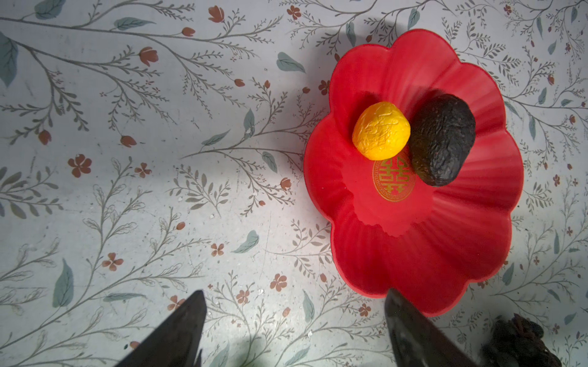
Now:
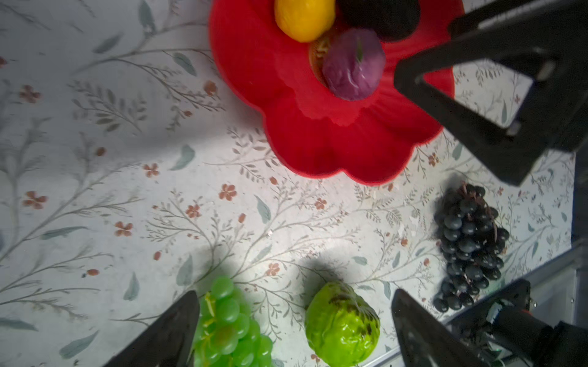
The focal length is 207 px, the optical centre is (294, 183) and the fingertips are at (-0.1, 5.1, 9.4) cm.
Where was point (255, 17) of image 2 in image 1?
[338, 137]
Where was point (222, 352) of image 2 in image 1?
out of view
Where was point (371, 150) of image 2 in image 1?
[421, 270]
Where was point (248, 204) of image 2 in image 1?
[295, 298]
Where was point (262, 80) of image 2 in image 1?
[333, 187]
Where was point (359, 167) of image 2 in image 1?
[409, 290]
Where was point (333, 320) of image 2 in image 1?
out of view
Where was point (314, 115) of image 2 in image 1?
[368, 221]
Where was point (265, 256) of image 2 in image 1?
[300, 359]
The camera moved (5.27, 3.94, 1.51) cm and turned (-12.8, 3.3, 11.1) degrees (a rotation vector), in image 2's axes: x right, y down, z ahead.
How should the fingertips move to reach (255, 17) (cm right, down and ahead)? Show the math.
Match in image 1: (338, 137)
Lens distortion: small, but non-square pixels can throw off triangulation
Estimated depth ≈ 17.9 cm
Right of the camera ≈ -3.4 cm
Down from the camera ≈ -13.5 cm
Offset = (right, down, depth) - fingertips = (-3.4, -13.5, 17.9) - (-0.1, 5.1, 9.4) = (-3.3, -18.6, 8.5) cm
Would closing now pinch that exact spot? no
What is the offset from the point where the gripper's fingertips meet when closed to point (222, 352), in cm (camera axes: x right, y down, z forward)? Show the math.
Match in image 1: out of view, so can't triangulate
Estimated depth ≈ 16.2 cm
Right of the camera ≈ -5.7 cm
Down from the camera ≈ 12.4 cm
Offset = (right, down, depth) - fingertips = (-5.7, 12.4, 16.2) - (-0.1, 5.1, 9.4) = (-5.6, 7.3, 6.8) cm
Would closing now pinch that exact spot? no
